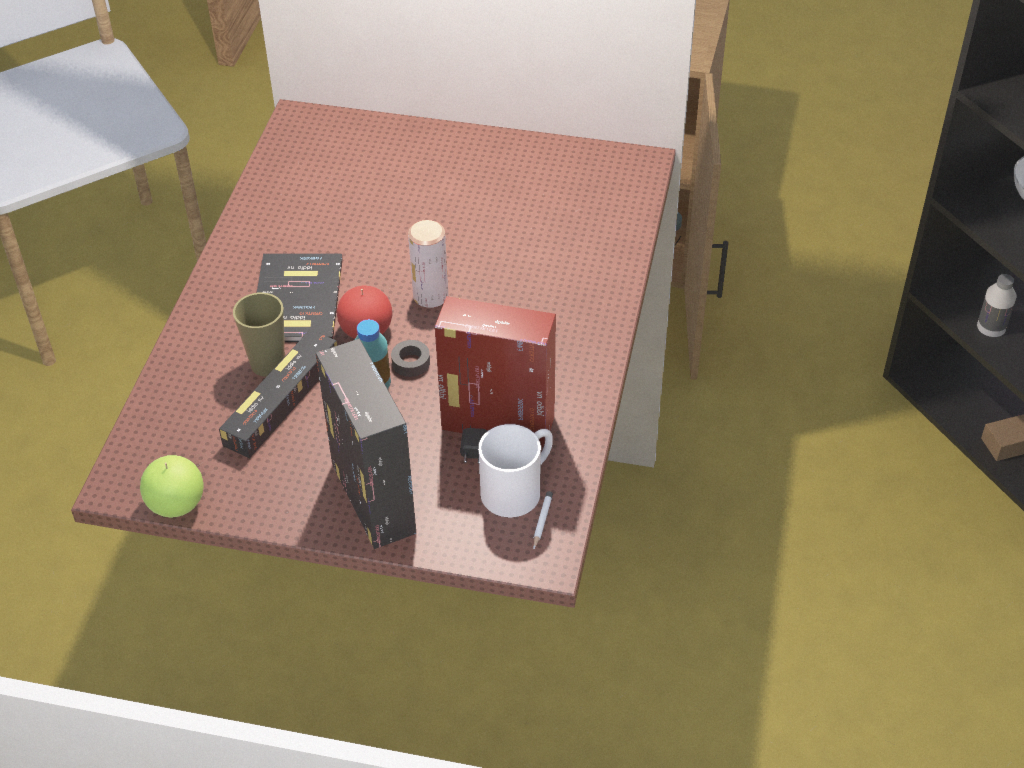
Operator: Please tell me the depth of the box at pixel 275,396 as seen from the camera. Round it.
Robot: 217 centimetres
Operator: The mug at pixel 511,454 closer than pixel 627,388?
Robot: Yes
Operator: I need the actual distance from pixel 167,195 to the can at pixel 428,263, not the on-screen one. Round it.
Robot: 168 centimetres
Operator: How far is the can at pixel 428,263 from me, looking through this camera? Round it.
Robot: 227 centimetres
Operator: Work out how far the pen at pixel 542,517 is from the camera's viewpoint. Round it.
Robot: 206 centimetres
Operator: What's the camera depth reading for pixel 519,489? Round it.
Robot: 204 centimetres
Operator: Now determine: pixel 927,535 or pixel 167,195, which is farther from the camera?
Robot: Pixel 167,195
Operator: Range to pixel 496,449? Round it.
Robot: 209 centimetres
